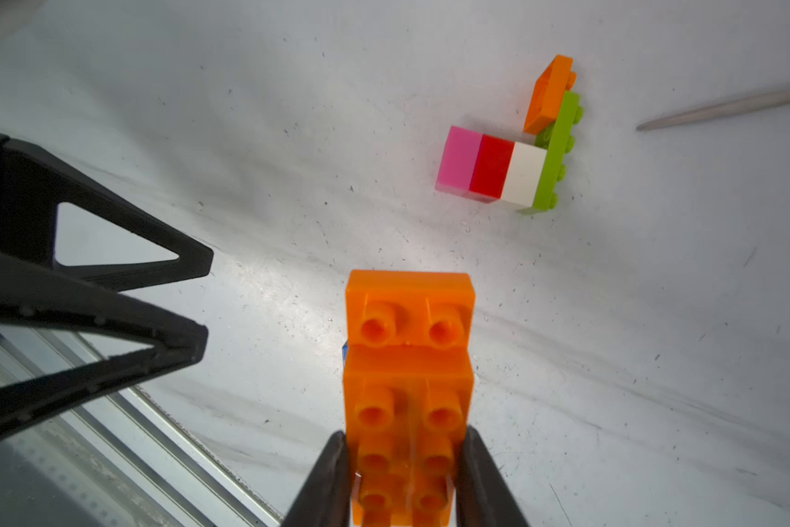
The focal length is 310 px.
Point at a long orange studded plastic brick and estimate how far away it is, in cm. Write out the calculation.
Location: (406, 379)
Edge pixels: (344, 404), (469, 407)
Size in pixels = √((469 − 344)² + (407 − 404)²) = 125 px
Real size ≈ 3.1 cm
Depth = focal length × real size / size in pixels = 310 × 3.1 / 125 = 7.7 cm
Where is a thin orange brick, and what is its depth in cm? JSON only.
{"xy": [548, 95], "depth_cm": 18.0}
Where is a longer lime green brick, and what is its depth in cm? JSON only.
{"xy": [557, 148], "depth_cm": 18.1}
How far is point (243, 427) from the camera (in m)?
0.240
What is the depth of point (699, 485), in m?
0.226
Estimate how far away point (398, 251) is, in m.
0.222
